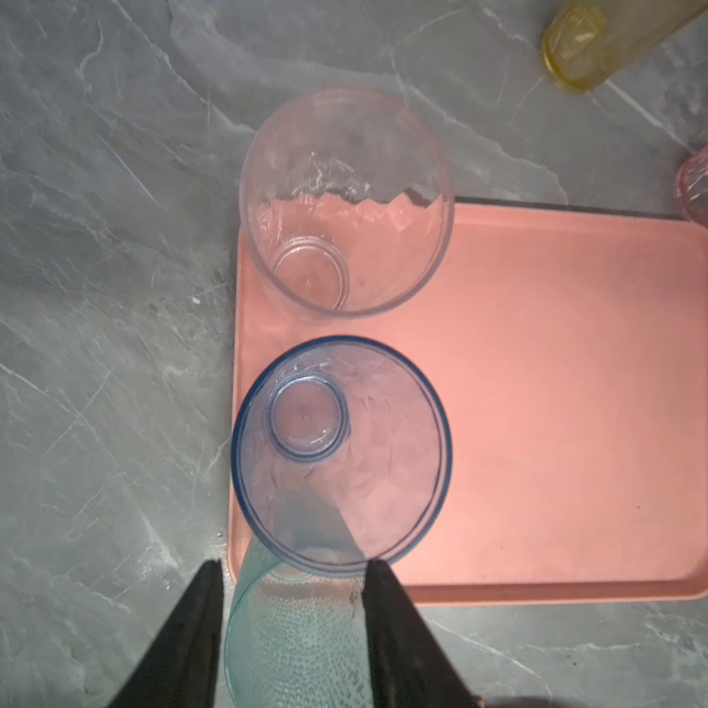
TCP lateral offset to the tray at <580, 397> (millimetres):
right 215
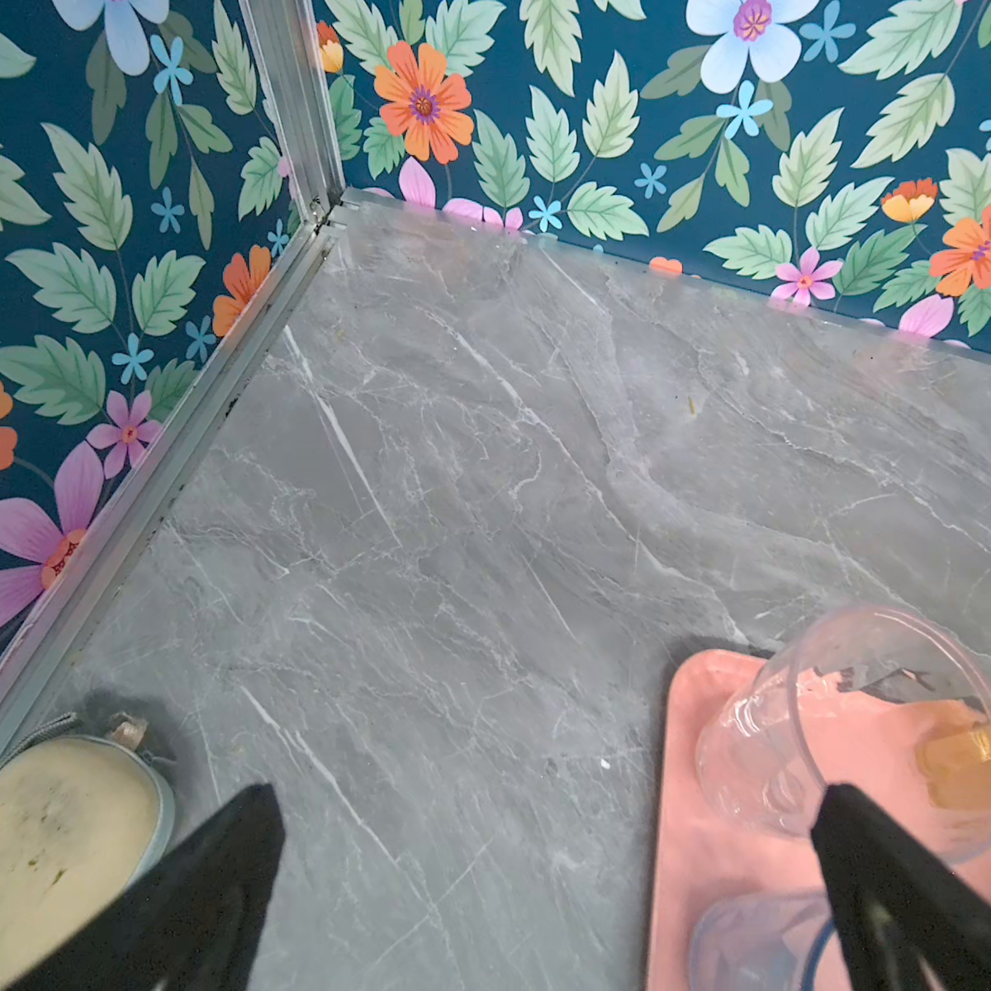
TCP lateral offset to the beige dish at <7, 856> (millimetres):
left 221
